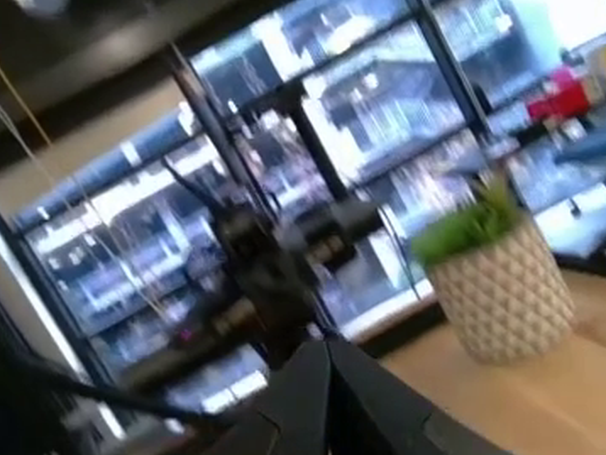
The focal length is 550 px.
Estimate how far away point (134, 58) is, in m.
3.714
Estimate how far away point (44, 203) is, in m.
3.894
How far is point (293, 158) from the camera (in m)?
3.878
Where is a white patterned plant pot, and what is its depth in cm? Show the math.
Pixel: (500, 285)
Edge pixels: (480, 247), (534, 356)
Apparent size = √((534 - 480)² + (356 - 247)²) = 122 px
Real size ≈ 13.4 cm
Depth = focal length × real size / apparent size = 550 × 13.4 / 122 = 60.4 cm
